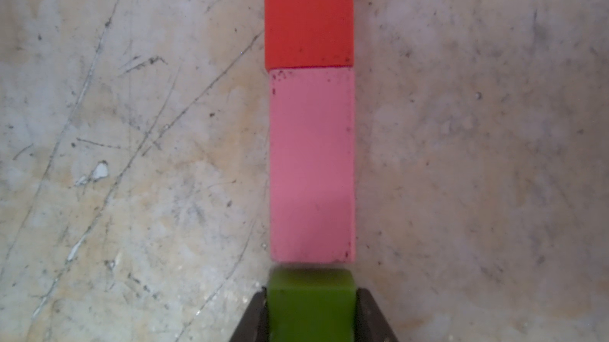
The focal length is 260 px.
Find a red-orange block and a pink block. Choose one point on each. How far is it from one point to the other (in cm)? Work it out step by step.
Red-orange block: pixel (309, 3), depth ~ 8.5 cm
Pink block: pixel (313, 164), depth ~ 8.6 cm
Offset in the image plane ~ 5.0 cm
Depth offset = 8.6 - 8.5 = 0.1 cm
Distance = sqrt(offset in the image plane**2 + depth offset**2) = sqrt(5.0**2 + 0.1**2) = 5.0 cm
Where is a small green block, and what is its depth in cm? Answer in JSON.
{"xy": [311, 332], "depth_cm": 8.7}
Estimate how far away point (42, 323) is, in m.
0.107
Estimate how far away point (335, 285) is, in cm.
8.8
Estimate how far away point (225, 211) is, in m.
0.102
